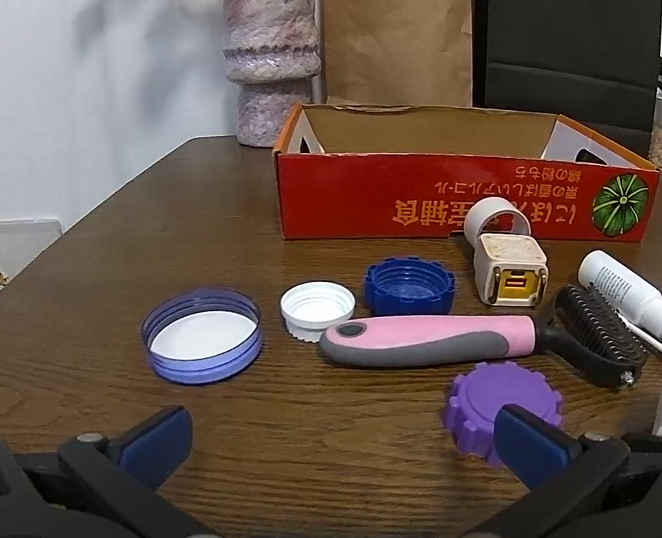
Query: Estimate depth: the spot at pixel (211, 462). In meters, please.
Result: 0.19 meters
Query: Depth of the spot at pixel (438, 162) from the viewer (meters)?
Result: 0.34 meters
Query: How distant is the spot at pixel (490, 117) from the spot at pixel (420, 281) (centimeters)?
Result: 35 centimeters
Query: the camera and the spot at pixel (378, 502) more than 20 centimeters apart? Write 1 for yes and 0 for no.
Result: 0
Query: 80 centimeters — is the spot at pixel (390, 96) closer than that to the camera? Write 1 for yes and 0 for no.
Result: 1
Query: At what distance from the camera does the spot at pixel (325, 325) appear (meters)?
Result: 0.25 meters
